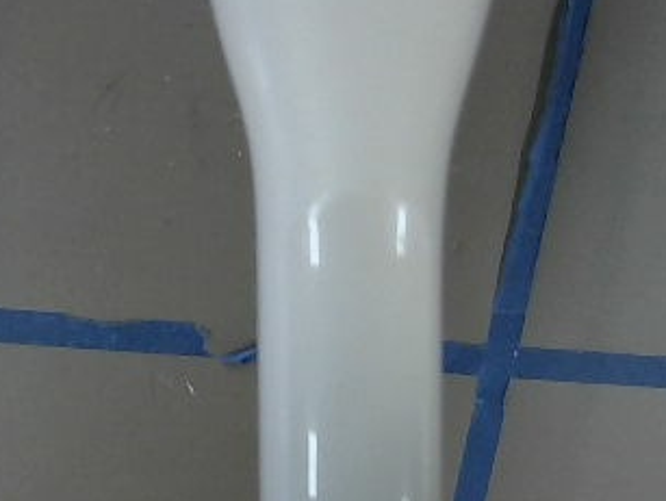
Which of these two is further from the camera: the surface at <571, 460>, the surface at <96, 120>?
the surface at <571, 460>
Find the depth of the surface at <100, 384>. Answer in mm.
about 275 mm
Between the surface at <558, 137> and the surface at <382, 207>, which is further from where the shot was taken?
the surface at <558, 137>
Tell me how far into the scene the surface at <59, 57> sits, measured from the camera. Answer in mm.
about 247 mm
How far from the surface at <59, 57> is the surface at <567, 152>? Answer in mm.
about 134 mm
